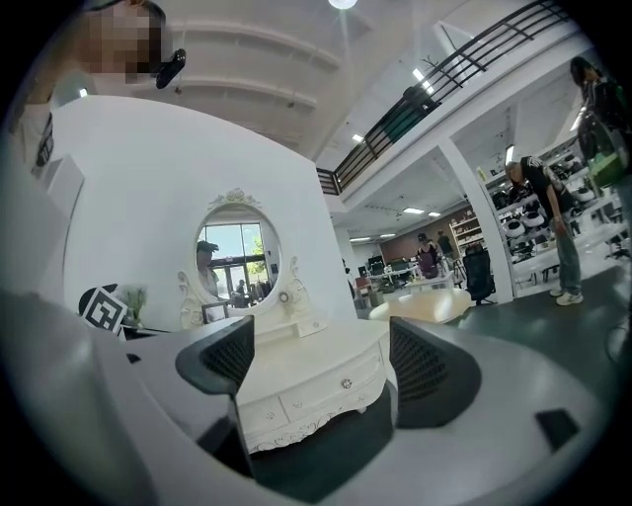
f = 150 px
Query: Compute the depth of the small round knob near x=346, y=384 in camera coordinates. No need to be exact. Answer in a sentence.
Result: It's 360 millimeters away.
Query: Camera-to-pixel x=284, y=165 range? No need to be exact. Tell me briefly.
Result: About 1095 millimeters from the camera.
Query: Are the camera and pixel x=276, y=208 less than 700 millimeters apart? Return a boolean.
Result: false
